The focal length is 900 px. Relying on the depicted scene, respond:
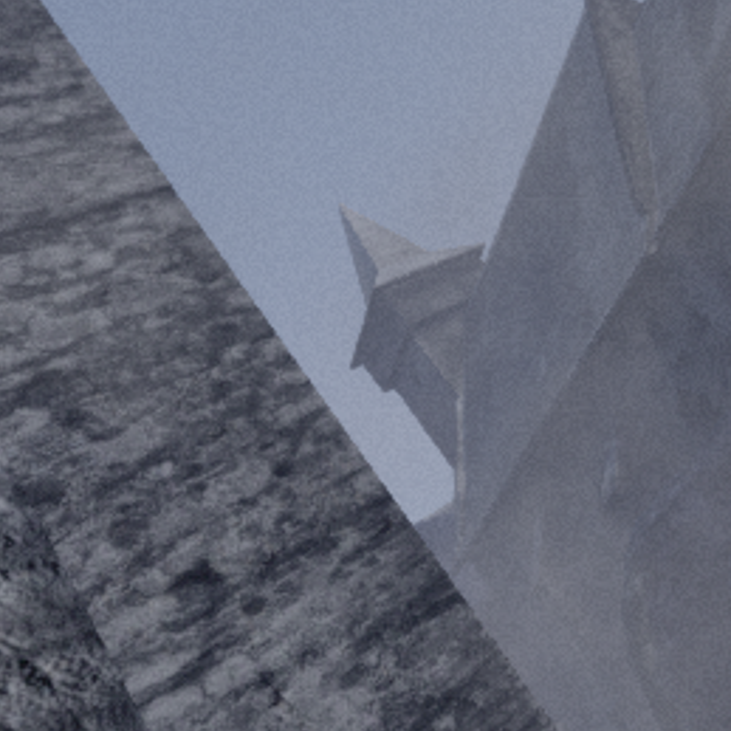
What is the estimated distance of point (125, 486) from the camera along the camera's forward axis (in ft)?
15.7

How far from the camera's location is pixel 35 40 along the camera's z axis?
6.35m

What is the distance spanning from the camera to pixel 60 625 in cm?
105

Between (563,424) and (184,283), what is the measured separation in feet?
48.9

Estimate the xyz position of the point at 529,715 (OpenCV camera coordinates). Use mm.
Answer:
(809, 1596, 4452)

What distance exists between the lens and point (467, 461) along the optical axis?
86.3ft

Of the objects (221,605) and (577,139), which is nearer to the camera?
(221,605)

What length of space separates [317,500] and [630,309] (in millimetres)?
12321

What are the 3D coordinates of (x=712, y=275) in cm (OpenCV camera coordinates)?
(579, -149, 1420)

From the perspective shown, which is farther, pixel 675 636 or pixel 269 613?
pixel 675 636

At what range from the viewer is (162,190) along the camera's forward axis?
5.82 meters

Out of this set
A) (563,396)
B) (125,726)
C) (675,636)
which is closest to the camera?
(125,726)

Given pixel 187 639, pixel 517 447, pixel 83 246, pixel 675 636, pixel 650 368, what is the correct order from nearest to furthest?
pixel 187 639 < pixel 83 246 < pixel 675 636 < pixel 650 368 < pixel 517 447

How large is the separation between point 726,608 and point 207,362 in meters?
10.1

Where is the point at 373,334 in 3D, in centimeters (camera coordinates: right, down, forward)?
(50, -118, 3039)

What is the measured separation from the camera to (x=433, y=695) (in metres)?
4.45

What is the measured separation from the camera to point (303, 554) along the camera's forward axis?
186 inches

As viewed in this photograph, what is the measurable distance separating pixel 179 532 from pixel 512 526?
1904cm

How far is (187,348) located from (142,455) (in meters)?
0.66

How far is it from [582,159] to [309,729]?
1609 centimetres

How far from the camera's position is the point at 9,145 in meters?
5.83

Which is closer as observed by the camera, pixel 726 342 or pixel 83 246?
pixel 83 246

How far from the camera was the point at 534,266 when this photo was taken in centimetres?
2141
